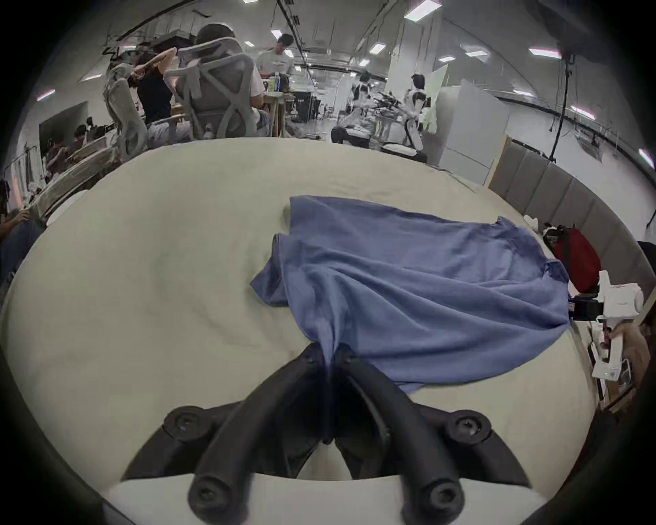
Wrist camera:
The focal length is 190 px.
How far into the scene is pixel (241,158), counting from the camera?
Maybe 44.0 centimeters.

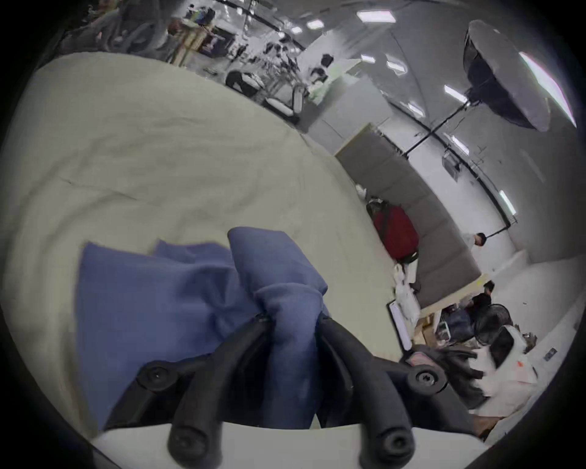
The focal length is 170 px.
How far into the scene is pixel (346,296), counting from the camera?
Maybe 27.1 centimeters.

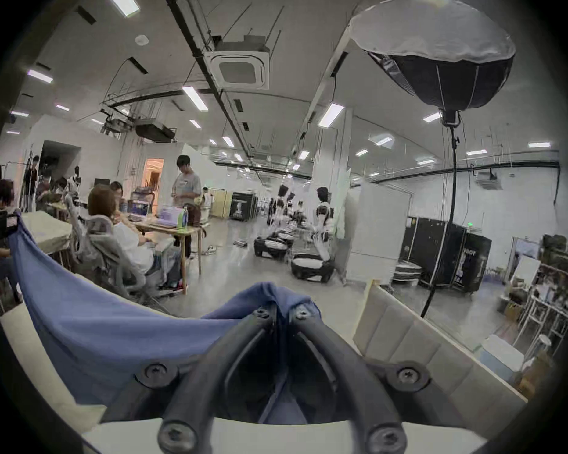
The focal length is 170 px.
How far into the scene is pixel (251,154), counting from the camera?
Maybe 759.2 centimeters.

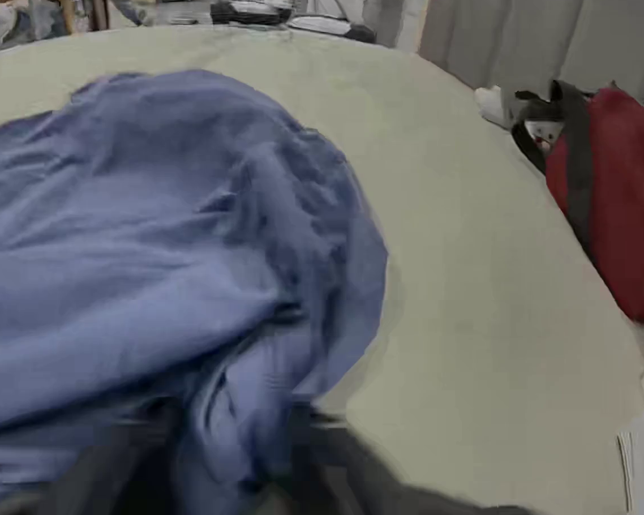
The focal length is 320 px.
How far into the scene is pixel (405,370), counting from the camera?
Maybe 13.4 centimeters.

